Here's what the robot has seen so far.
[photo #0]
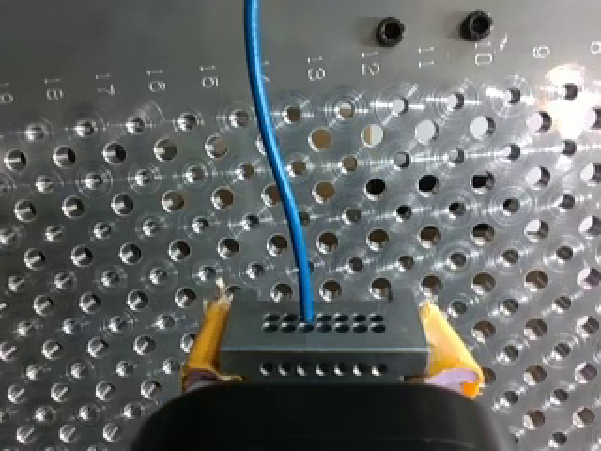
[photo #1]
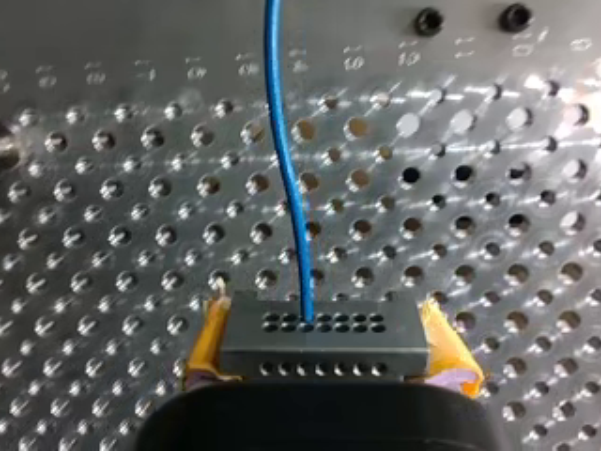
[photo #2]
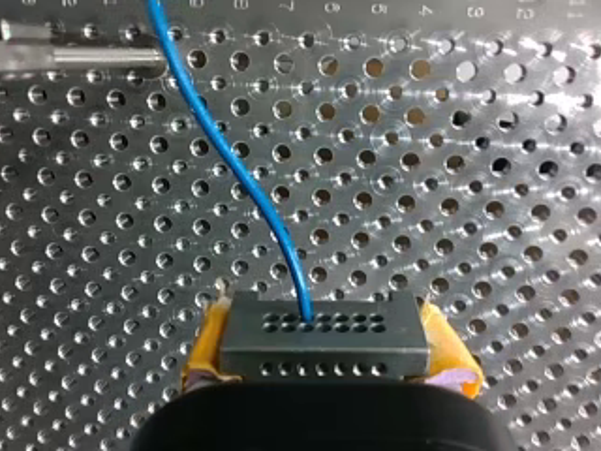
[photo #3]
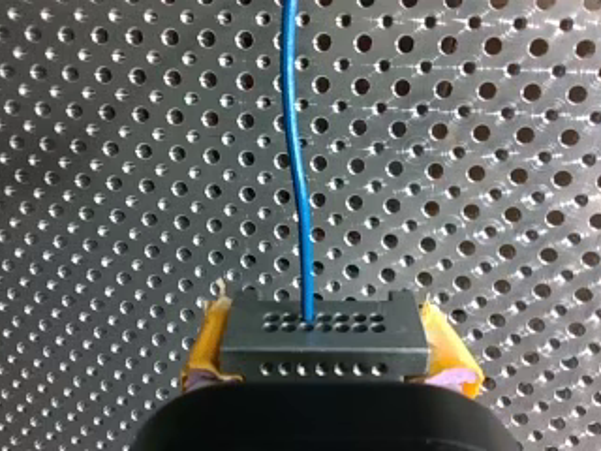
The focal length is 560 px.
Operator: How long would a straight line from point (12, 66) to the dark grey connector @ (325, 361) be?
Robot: roughly 11.5 inches
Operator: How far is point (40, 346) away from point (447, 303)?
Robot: roughly 10.5 inches
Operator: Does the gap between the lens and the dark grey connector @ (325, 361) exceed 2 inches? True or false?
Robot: true
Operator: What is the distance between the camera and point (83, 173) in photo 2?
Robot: roughly 11.3 inches
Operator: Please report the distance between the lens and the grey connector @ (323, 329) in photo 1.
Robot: roughly 4.8 inches
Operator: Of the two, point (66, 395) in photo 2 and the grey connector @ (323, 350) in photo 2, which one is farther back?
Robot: point (66, 395) in photo 2
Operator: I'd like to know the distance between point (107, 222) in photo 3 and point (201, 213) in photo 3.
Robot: roughly 2.4 inches
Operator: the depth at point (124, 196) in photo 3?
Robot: roughly 13.1 inches
